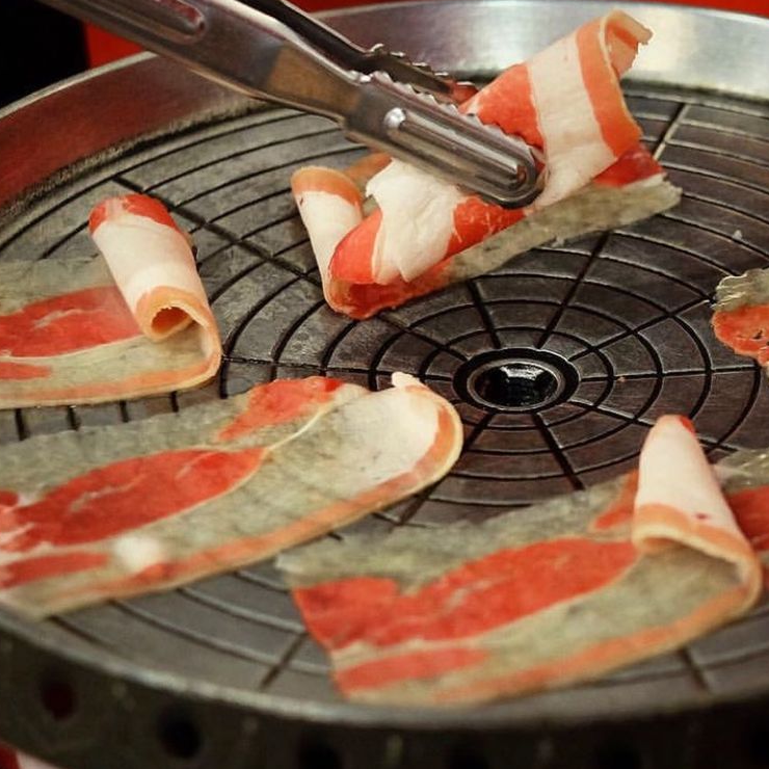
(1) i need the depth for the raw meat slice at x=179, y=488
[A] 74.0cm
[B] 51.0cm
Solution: [B] 51.0cm
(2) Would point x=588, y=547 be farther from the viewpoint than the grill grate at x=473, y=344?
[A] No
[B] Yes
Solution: [A] No
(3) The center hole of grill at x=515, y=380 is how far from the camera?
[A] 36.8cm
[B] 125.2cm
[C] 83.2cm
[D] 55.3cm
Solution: [D] 55.3cm
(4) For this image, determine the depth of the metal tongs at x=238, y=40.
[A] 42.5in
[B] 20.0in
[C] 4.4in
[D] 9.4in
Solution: [B] 20.0in
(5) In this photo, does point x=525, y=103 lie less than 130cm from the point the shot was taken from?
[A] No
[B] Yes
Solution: [B] Yes
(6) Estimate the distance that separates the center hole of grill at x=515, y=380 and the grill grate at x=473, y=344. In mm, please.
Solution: 19mm.
